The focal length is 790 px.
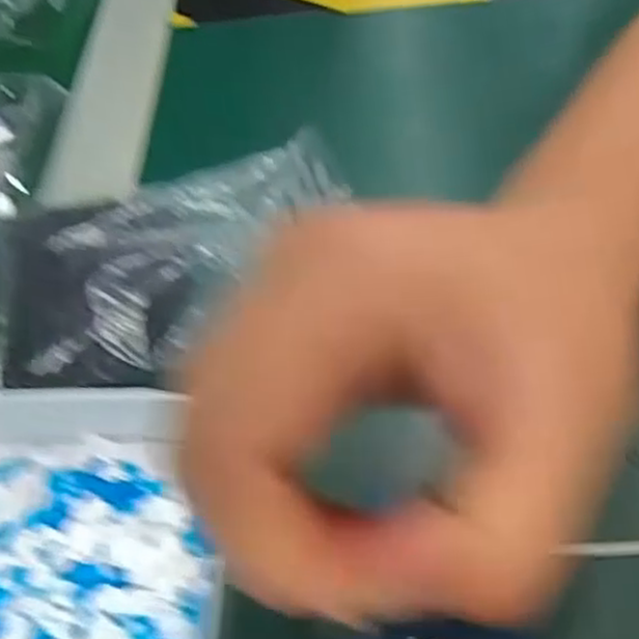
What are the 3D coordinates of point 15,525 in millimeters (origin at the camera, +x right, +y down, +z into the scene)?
(-94, 64, 252)

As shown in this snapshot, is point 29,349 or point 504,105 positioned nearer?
point 29,349

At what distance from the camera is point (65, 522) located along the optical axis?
251 mm

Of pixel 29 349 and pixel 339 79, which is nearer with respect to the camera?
pixel 29 349

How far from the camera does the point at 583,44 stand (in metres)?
0.45

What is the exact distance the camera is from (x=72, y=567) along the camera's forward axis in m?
0.24

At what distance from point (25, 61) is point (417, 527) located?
0.39 metres

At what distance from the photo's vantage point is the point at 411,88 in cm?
46.8

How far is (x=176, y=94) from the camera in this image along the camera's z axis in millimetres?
481

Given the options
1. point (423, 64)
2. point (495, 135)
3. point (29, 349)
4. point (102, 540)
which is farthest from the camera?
point (495, 135)

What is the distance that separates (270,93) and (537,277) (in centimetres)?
35.2

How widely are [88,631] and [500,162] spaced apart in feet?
1.30

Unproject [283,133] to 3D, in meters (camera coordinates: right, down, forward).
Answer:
(-0.023, -0.120, 0.507)

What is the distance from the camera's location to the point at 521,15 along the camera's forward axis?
0.42m

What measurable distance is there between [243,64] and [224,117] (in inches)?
1.86

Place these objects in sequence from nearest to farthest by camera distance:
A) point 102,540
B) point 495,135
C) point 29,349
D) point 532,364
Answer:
1. point 532,364
2. point 102,540
3. point 29,349
4. point 495,135

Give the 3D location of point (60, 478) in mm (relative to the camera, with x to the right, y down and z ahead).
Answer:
(-83, 51, 260)

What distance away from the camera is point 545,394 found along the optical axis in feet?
0.46

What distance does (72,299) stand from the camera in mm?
284

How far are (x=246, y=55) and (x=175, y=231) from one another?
18.5 centimetres

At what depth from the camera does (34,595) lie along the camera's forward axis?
0.780 feet

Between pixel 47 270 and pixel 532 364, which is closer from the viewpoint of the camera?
pixel 532 364

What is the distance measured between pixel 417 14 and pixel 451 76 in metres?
0.05
